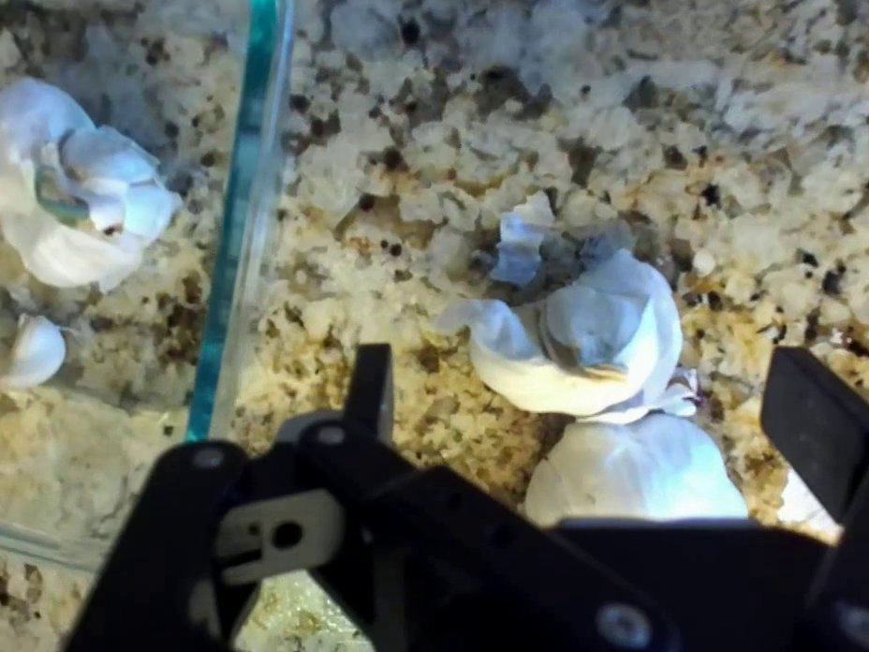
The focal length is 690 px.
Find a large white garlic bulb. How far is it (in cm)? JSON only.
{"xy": [81, 236], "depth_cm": 17.6}
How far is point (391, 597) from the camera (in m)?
0.099
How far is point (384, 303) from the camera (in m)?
0.216
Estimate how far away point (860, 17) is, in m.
0.193
